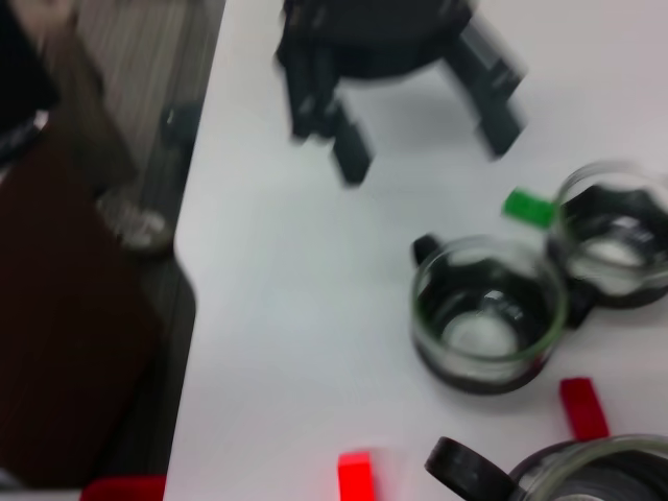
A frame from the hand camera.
Of the point at <42, 418> and the point at <643, 396>, the one with the larger depth is the point at <42, 418>.
The distance between the lens and the point at <534, 179> is 41.9 centimetres.
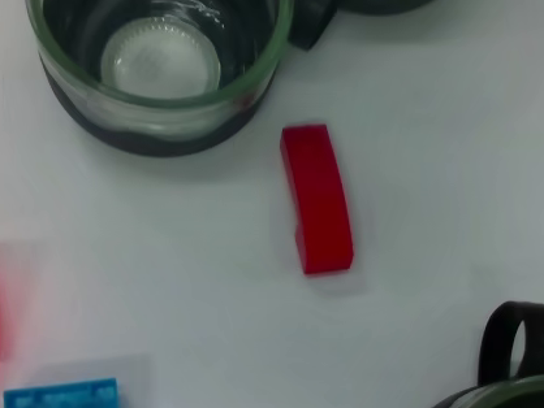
The distance between the lens and the point at <394, 316> is 25.9 centimetres.
